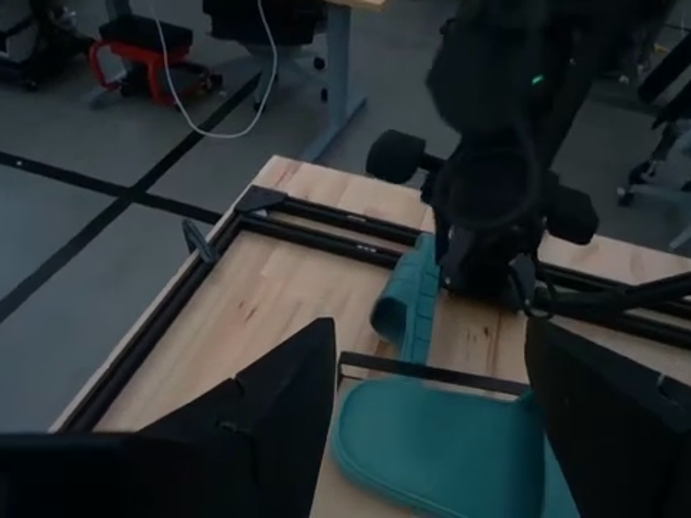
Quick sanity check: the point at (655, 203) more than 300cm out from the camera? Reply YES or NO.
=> NO
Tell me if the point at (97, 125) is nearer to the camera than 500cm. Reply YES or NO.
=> YES
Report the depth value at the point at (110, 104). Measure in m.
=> 2.763
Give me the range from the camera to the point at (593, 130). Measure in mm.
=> 2603
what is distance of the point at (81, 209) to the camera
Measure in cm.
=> 210.9
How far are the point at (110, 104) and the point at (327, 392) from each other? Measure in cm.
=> 310.9
